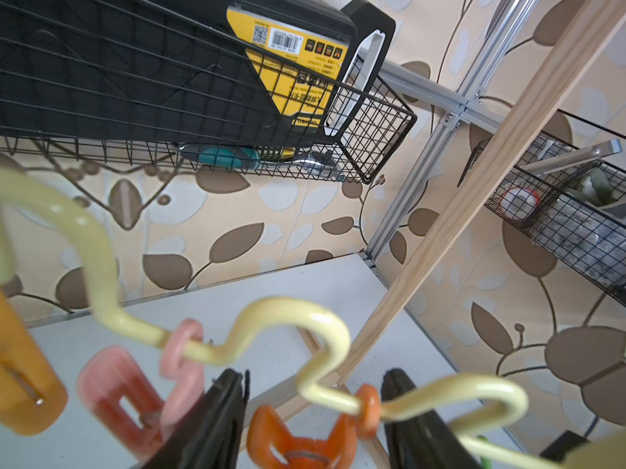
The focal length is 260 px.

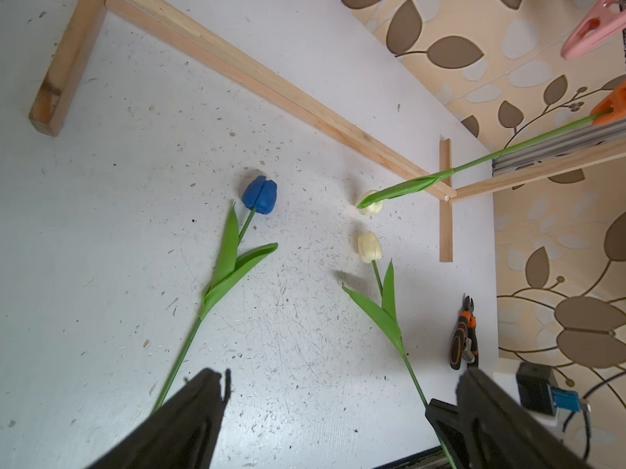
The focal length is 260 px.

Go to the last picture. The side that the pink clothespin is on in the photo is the right.
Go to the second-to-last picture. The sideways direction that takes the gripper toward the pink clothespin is left.
